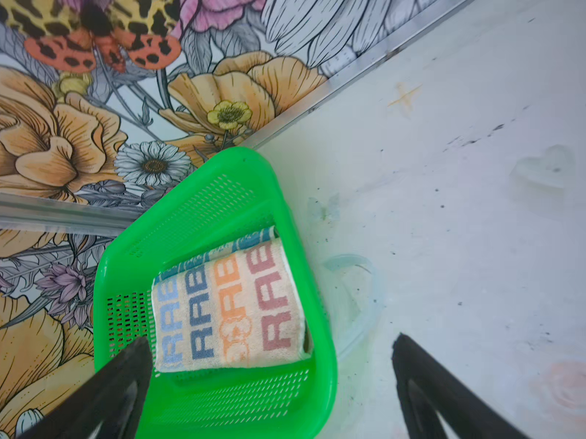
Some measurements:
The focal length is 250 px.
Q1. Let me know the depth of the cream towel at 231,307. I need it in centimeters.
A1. Its depth is about 31.5 centimeters.

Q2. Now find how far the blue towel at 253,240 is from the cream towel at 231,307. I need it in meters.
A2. They're about 0.086 meters apart.

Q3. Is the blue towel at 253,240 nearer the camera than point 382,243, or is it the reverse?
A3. It's point 382,243.

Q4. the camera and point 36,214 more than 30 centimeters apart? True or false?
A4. True

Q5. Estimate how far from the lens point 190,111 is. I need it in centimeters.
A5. Looks like 32.7 centimeters.

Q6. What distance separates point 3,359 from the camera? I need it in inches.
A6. It's 12.8 inches away.

